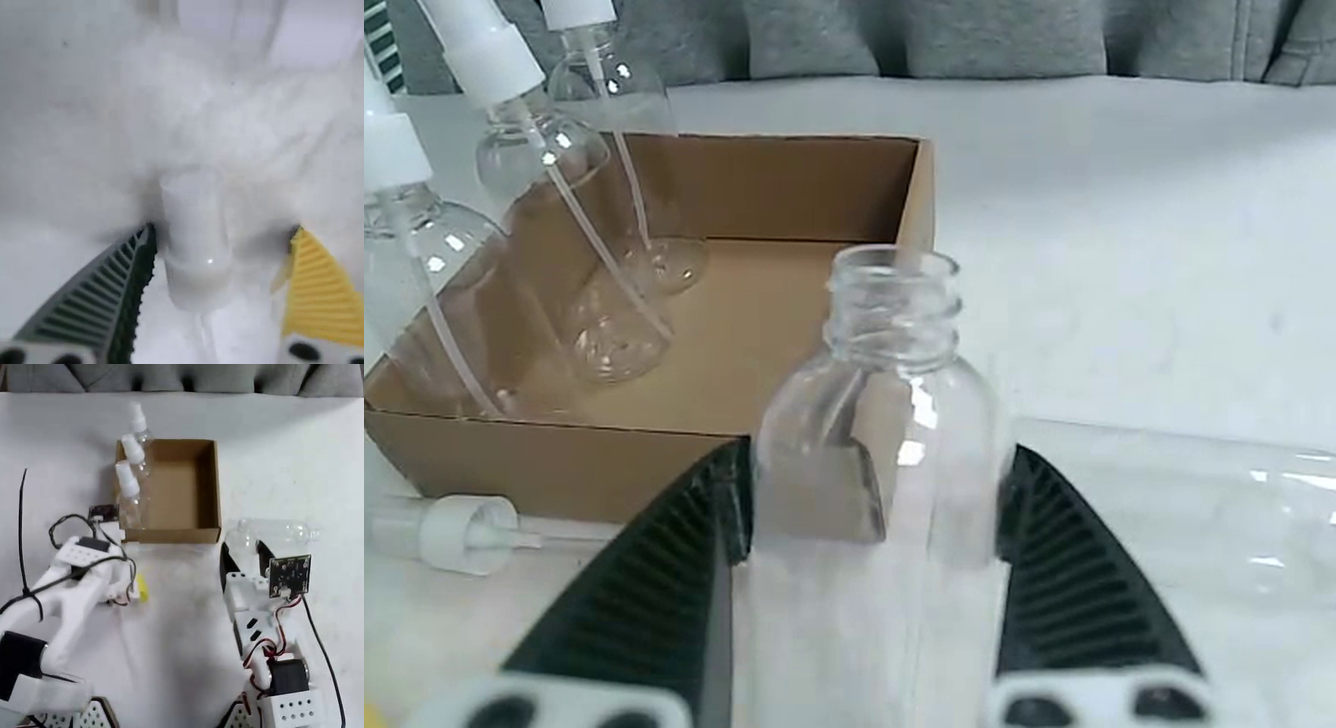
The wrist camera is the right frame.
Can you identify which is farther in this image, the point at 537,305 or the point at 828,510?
the point at 537,305

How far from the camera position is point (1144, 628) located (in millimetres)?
87

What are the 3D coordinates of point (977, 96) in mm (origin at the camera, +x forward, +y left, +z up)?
(461, -77, 161)

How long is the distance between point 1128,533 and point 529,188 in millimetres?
237

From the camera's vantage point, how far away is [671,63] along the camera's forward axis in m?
0.50

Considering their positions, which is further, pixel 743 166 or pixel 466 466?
pixel 743 166

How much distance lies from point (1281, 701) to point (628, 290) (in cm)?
27.6

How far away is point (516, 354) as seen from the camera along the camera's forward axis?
0.31 m

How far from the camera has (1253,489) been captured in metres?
0.26

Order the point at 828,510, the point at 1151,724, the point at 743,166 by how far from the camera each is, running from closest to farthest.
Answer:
the point at 1151,724 < the point at 828,510 < the point at 743,166

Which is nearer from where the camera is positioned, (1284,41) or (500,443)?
(500,443)

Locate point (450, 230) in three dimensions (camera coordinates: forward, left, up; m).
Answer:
(0.218, 0.109, 0.037)

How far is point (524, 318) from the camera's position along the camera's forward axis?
1.024 feet

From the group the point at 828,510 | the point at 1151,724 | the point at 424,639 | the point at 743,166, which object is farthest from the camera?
the point at 743,166

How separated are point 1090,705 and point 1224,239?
32.8cm

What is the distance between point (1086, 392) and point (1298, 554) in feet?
0.29

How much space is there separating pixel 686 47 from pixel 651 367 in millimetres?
261

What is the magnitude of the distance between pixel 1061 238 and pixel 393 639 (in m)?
0.30

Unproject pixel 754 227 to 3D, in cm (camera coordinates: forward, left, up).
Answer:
(37.3, 4.6, 6.6)

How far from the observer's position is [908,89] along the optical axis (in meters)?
0.47

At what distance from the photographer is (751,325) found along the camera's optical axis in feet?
1.11

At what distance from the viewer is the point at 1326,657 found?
0.731 ft

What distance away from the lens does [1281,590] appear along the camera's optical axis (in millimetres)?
231
